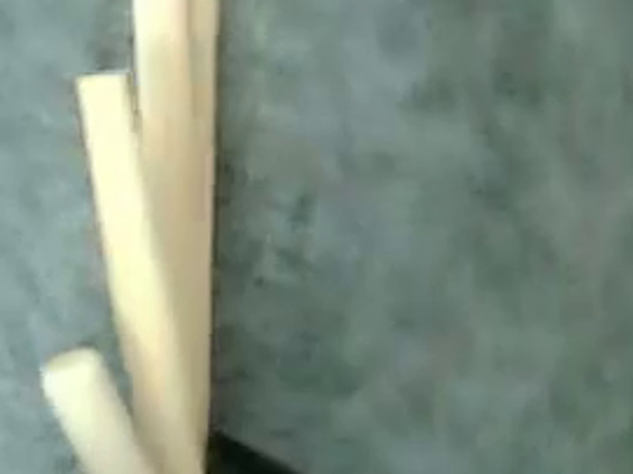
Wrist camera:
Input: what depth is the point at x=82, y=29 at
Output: 11.3 cm
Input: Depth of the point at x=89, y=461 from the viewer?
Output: 10.4 cm
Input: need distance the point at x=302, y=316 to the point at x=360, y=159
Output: 1.9 cm
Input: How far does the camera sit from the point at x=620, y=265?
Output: 12.8 cm
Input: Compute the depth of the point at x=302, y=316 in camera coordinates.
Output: 12.2 cm
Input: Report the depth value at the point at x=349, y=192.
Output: 12.1 cm
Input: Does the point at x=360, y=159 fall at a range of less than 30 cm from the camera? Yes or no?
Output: Yes
